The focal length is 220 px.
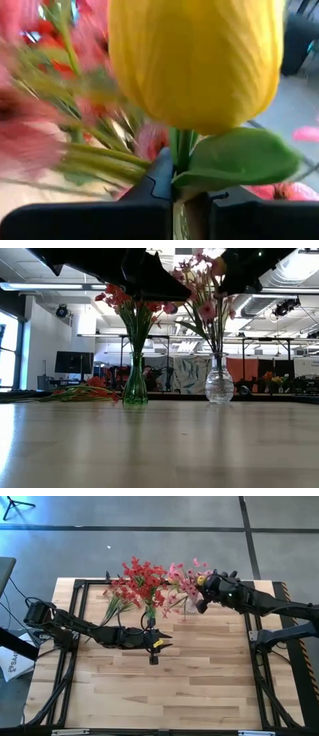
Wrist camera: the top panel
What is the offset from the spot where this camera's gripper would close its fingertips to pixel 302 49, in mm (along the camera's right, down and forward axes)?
(1607, -811, 2315)

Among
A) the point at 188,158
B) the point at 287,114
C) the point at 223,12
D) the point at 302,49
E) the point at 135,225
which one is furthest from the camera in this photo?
the point at 302,49

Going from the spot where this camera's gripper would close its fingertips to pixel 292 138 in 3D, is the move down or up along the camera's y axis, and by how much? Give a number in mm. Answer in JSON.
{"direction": "down", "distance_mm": 138}

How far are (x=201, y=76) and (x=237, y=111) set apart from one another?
2.0 cm

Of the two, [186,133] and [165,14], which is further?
[186,133]

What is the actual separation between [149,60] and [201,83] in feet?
0.065

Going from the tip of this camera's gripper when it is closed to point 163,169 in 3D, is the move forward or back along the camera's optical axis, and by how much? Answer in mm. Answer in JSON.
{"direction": "back", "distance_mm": 29}

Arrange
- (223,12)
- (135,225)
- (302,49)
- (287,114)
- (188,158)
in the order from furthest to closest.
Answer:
(302,49)
(287,114)
(188,158)
(223,12)
(135,225)

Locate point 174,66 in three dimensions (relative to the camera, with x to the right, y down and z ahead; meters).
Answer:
(0.005, -0.018, 0.073)

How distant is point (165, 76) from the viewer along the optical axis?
0.076 meters

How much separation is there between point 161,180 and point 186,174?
0.033ft

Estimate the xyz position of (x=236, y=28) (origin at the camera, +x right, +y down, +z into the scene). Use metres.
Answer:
(0.024, -0.028, 0.067)

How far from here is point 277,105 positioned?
2160 millimetres

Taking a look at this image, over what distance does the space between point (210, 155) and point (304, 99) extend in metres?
2.700

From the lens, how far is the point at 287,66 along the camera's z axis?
253.3 centimetres

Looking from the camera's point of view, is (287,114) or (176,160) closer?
(176,160)

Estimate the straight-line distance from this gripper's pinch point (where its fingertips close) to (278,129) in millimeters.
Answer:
2069

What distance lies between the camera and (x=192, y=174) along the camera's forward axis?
7.4 centimetres

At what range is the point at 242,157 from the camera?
0.072 meters

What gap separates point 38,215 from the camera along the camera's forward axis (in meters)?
0.036

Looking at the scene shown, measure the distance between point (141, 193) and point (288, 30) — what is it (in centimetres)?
291.2

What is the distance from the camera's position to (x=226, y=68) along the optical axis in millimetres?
72

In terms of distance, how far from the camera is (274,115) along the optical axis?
6.687ft

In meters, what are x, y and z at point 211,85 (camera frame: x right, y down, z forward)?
(0.018, -0.012, 0.075)

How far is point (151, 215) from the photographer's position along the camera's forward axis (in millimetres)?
36

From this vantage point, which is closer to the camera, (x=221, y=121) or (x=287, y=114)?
(x=221, y=121)

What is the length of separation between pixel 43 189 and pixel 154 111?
367mm
